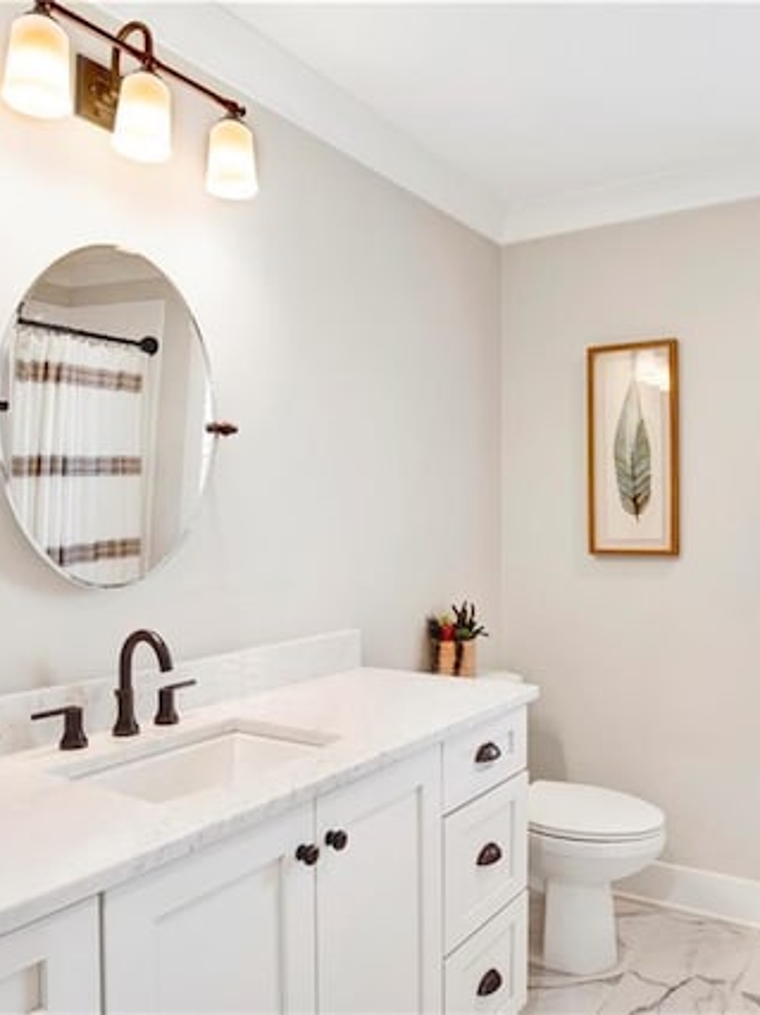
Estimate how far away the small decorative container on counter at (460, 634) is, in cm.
283.4
